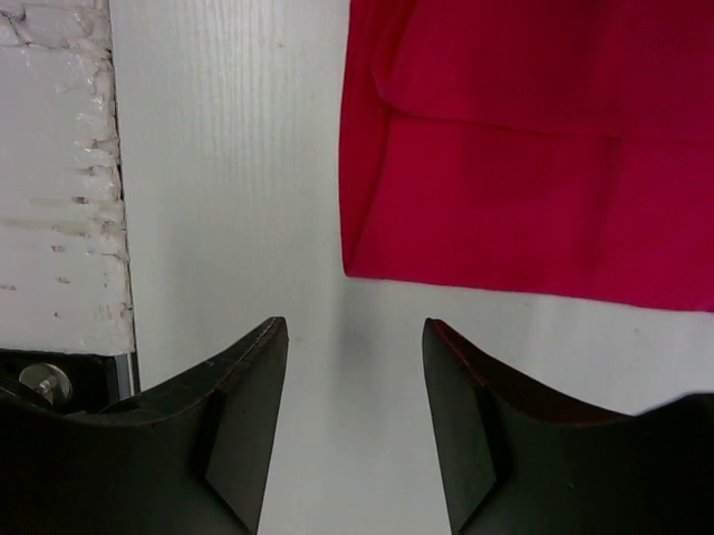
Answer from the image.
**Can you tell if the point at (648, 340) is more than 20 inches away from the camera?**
No.

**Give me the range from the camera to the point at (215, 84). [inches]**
8.2

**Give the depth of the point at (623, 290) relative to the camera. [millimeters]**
236

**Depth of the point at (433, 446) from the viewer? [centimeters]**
27.1

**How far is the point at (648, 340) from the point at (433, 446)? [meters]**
0.140

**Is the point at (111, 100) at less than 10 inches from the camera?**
Yes.

